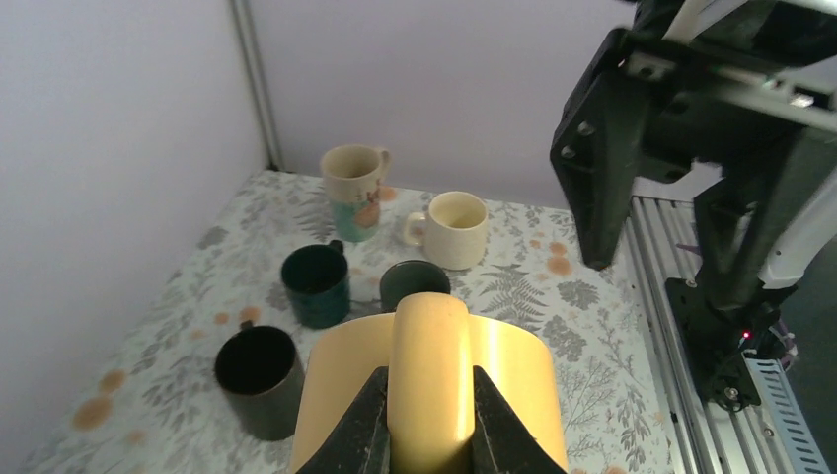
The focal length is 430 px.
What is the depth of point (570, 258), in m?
0.707
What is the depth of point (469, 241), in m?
0.643
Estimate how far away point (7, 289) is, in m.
0.417
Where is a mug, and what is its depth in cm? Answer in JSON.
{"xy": [355, 163], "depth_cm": 69.6}
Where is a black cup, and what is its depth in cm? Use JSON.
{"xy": [260, 374], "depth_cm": 49.0}
